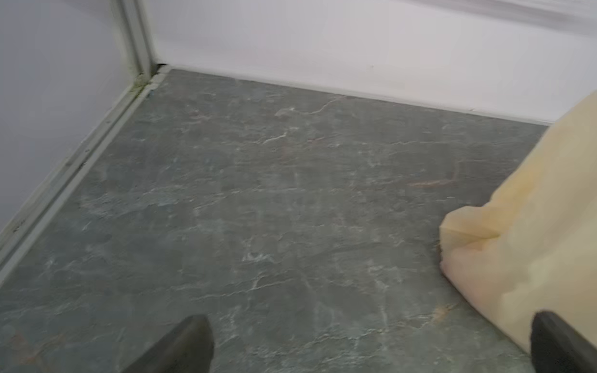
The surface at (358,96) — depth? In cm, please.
approx. 58.3 cm
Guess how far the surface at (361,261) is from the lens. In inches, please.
approx. 15.0 in
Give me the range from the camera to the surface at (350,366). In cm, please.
approx. 31.7 cm
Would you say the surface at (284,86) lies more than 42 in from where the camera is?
no
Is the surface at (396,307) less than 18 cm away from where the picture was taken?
no
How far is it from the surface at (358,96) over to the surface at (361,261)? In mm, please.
approx. 316 mm
